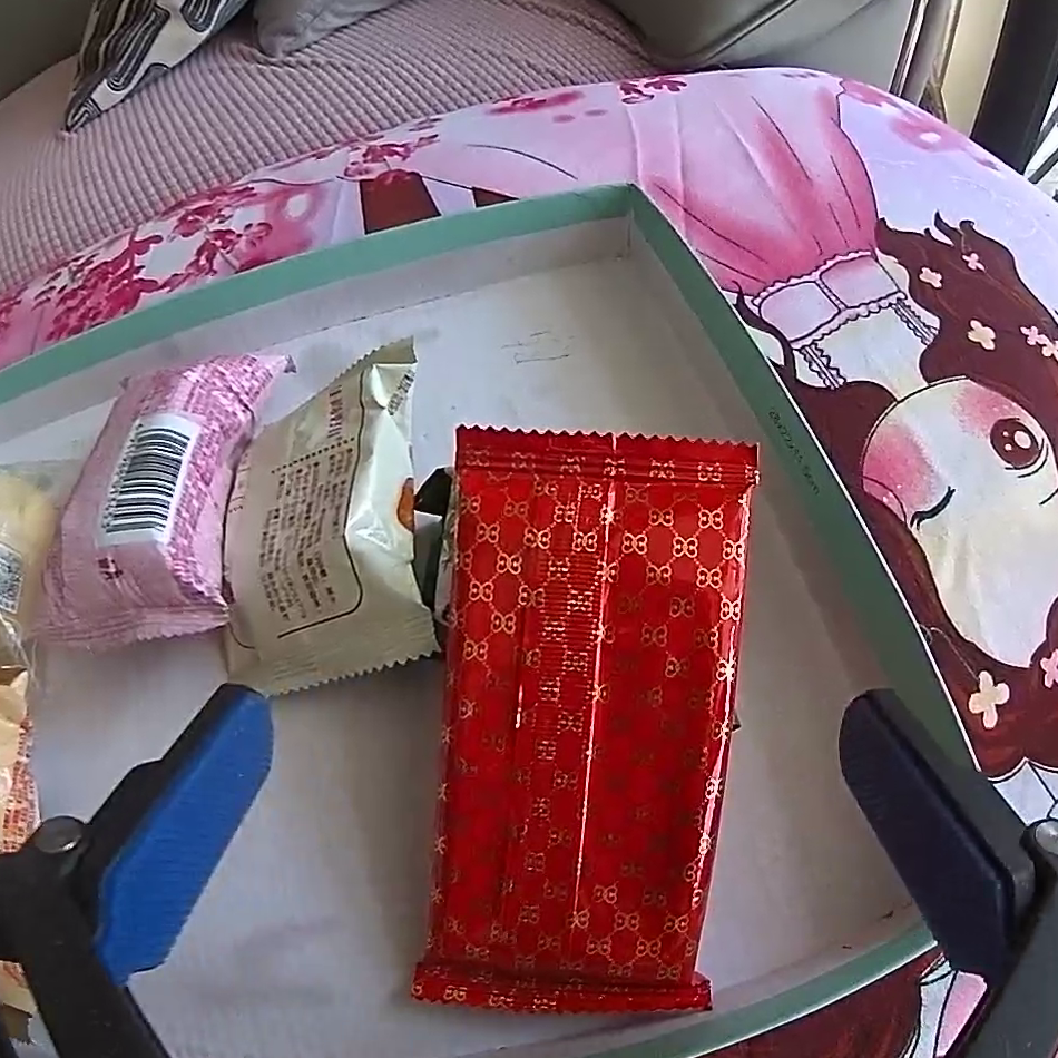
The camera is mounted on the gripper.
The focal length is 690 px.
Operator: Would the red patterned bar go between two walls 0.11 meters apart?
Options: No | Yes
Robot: Yes
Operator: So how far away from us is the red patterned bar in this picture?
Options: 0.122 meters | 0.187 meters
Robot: 0.122 meters
